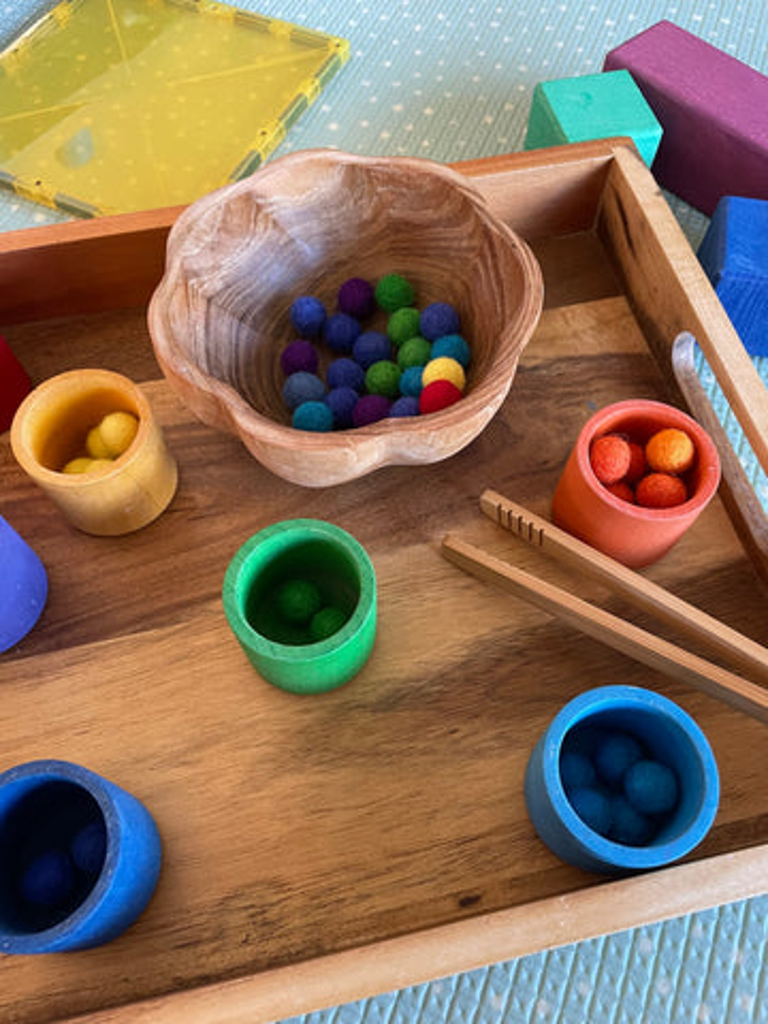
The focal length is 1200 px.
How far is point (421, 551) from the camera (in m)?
0.492
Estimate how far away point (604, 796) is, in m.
0.429
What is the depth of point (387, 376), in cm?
51.3
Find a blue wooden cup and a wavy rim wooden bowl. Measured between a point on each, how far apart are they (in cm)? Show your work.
Blue wooden cup: at (609, 803), depth ≈ 42.5 cm
Wavy rim wooden bowl: at (316, 257), depth ≈ 53.2 cm
Gap in the image plane ≈ 24.1 cm
Depth gap = 53.2 - 42.5 = 10.7 cm
Straight-line distance = √(gap in the image plane² + depth gap²) = √(24.1² + 10.7²) = 26.4 cm
